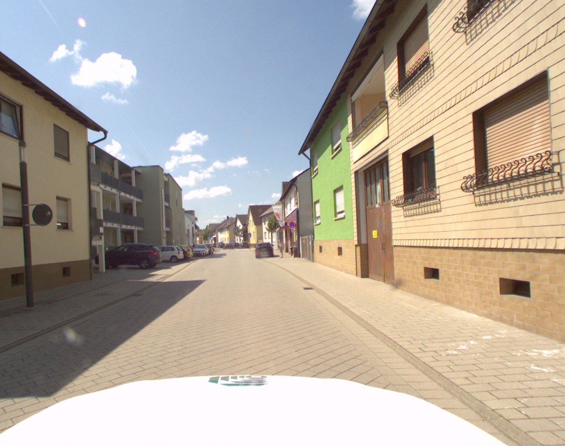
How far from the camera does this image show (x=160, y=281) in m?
15.7

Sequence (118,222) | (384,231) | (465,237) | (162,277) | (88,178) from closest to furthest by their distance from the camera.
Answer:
(465,237) → (384,231) → (88,178) → (162,277) → (118,222)

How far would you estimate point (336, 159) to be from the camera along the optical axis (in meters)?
16.8

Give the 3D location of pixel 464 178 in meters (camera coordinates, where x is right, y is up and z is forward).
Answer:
(3.23, 0.78, 7.07)

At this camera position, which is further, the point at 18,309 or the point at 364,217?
the point at 364,217

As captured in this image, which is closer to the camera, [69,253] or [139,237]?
[69,253]

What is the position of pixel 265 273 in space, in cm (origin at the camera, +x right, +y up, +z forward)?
(-94, -251, 1798)

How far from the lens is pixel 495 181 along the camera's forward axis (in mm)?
6019

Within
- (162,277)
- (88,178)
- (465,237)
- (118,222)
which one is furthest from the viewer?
(118,222)

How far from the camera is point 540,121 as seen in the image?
5621 millimetres

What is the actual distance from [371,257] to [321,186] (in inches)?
295

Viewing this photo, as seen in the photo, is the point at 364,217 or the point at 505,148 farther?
the point at 364,217

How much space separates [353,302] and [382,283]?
354cm

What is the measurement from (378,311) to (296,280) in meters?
6.84

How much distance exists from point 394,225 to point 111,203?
99.0ft

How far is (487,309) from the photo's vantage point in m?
6.61

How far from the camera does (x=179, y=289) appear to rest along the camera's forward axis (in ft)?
40.4

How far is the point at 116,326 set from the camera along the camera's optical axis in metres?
6.63

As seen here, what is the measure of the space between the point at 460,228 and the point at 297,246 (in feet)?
73.6

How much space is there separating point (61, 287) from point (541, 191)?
14.5 m

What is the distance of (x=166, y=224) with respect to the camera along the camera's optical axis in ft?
132

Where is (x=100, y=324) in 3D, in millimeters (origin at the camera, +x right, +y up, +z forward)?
(-3803, -2087, 6896)

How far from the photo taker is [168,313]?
25.9 feet
